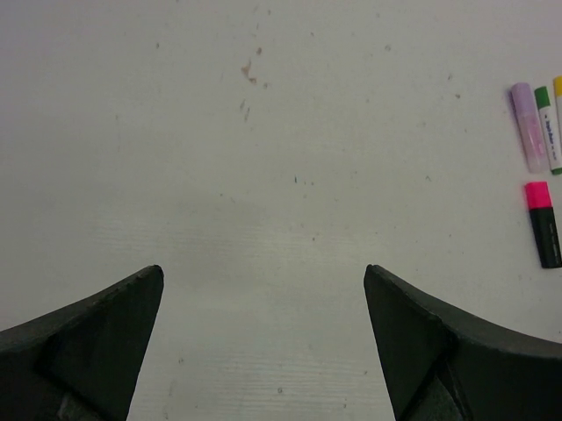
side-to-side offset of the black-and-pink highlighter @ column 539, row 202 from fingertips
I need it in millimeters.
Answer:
315 to the right
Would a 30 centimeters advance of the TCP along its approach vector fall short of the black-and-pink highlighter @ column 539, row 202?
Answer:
no
